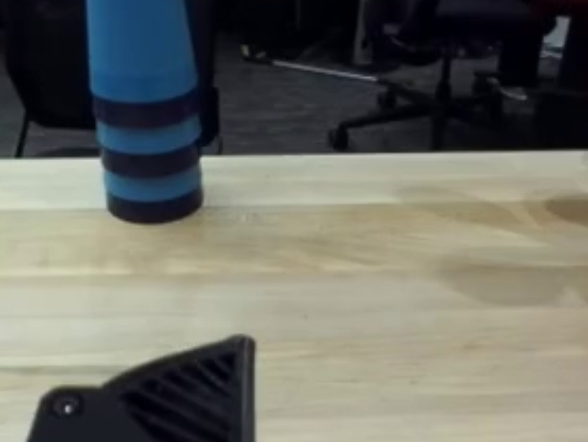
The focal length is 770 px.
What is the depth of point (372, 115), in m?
2.82
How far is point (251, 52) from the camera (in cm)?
356.2
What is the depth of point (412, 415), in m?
0.41
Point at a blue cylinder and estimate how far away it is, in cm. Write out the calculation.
Position in the image: (145, 79)
Opposite edges: (92, 74), (193, 64)
Apparent size = sqrt((193 - 92)**2 + (74 - 64)**2) = 101 px
Real size ~ 7.0 cm
Depth = focal length * real size / apparent size = 770 * 7.0 / 101 = 53.4 cm
